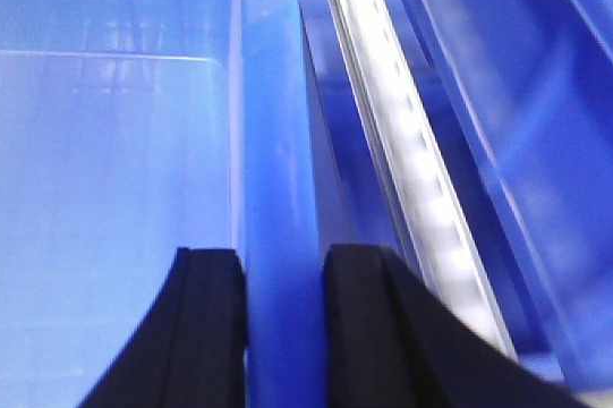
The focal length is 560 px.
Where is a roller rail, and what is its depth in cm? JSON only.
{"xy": [392, 128], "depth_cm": 42.3}
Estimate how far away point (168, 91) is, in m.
0.315
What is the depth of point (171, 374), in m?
0.074
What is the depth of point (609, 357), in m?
0.280
